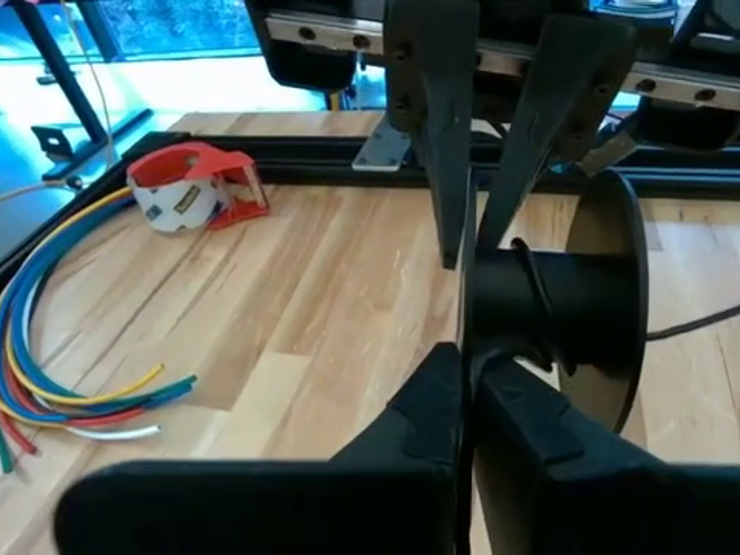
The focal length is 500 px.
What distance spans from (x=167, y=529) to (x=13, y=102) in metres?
4.327

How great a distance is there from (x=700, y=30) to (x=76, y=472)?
400 millimetres

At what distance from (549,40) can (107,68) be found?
4362 millimetres

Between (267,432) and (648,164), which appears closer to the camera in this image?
(267,432)

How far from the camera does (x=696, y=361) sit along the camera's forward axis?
0.315 meters

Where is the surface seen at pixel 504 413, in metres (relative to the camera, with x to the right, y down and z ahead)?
(0.019, 0.019, 0.069)

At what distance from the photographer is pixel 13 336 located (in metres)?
0.423

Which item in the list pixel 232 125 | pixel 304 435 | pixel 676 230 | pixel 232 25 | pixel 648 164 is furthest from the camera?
pixel 232 25

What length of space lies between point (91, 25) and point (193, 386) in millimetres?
4142

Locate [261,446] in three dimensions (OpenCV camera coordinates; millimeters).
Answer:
(-69, 108, 323)

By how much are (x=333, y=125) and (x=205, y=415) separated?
1.359ft

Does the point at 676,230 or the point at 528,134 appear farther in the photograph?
the point at 676,230

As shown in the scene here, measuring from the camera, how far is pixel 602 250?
0.151 meters

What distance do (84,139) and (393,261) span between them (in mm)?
3033

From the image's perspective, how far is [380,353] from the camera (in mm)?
364

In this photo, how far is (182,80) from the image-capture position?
11.519 feet

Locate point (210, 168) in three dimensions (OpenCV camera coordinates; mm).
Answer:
(-154, -106, 498)

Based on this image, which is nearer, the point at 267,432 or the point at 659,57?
the point at 659,57

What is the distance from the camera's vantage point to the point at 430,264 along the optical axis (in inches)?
16.91

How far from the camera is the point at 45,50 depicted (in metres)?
2.518

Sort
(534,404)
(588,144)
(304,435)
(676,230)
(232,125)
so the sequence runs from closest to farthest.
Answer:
(534,404), (588,144), (304,435), (676,230), (232,125)

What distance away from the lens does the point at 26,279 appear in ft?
1.565

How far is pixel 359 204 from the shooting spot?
0.514 m
